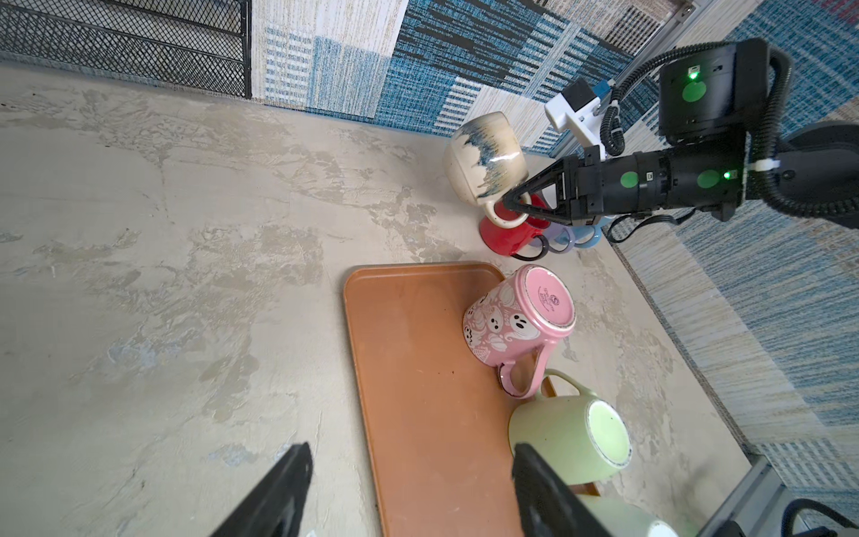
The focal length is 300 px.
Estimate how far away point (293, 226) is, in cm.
39.2
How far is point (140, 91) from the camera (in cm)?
40.4
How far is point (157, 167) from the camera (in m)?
0.36
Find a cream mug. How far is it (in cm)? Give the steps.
Position in the image: (486, 160)
Edges: (455, 191), (525, 158)
Span in the image = sqrt((525 - 455)^2 + (191 - 158)^2) = 77 px
True span ≈ 8.7 cm
Depth = focal length * true span / span in the image = 300 * 8.7 / 77 = 33.9 cm
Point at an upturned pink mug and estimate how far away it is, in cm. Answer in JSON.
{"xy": [507, 326], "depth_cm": 34.4}
